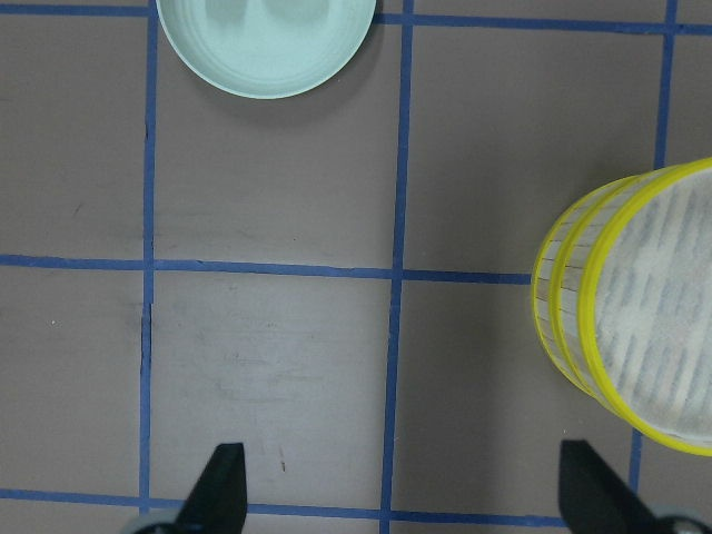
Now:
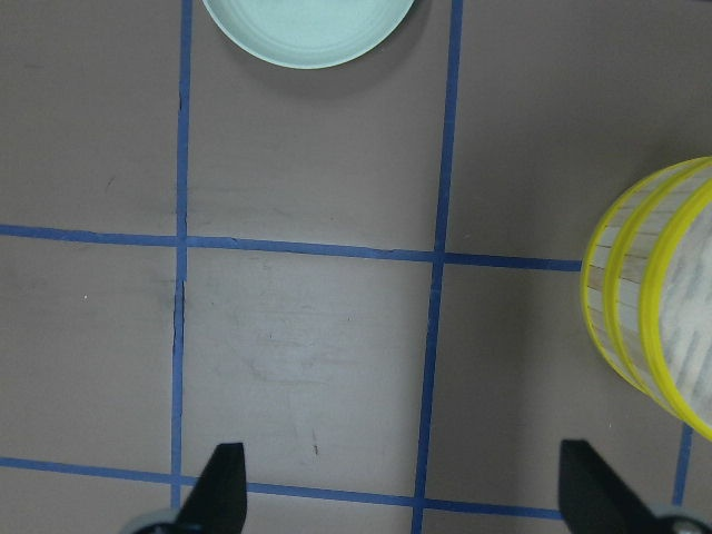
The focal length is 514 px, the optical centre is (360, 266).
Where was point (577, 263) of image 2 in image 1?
[527, 276]
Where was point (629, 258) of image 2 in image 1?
[568, 269]
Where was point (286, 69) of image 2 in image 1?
[248, 99]
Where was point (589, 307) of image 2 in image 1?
[538, 317]
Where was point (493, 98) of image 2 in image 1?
[442, 124]
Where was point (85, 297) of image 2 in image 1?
[52, 322]
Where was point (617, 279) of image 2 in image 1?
[560, 289]
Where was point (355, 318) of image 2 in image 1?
[319, 335]
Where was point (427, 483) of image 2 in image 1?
[393, 495]
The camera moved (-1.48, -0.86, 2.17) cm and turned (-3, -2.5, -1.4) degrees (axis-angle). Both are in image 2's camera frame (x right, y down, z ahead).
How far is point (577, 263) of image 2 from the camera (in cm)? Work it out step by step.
In image 1: (527, 276)
Lens distortion: small
Corrected for the turn = (527, 276) rotated by (3, 2.5, 1.4) degrees = (552, 253)
Parallax in x = 552 - 577 = -25 px
Pixels from centre = 552 - 360 = 192 px
Depth = (focal length * move right - pixels from centre * move ahead) / parallax = (514 * (-1.48) - 192 * 2.17) / (-25) = (-760.72 - 416.64) / (-25) = -1177.36 / (-25) = 47.1 cm
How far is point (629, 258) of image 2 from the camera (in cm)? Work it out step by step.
In image 1: (568, 269)
Lens distortion: small
Corrected for the turn = (568, 269) rotated by (3, 2.5, 1.4) degrees = (595, 247)
Parallax in x = 595 - 629 = -34 px
Pixels from centre = 595 - 360 = 235 px
Depth = (focal length * move right - pixels from centre * move ahead) / parallax = (514 * (-1.48) - 235 * 2.17) / (-34) = (-760.72 - 509.95) / (-34) = -1270.67 / (-34) = 37.4 cm
